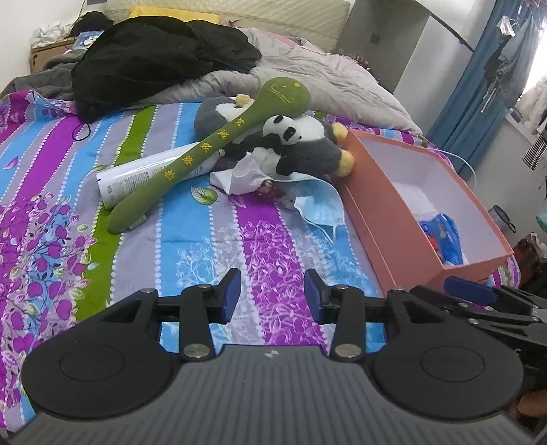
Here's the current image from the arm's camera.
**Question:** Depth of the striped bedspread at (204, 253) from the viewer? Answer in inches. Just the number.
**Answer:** 13

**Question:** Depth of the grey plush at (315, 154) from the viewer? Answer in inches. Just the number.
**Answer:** 17

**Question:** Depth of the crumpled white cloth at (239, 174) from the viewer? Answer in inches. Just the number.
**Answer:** 15

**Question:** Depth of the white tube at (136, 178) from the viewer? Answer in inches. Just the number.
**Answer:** 14

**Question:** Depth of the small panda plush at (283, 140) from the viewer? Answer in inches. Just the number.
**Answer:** 16

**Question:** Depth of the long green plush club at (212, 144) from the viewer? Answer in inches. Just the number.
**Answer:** 15

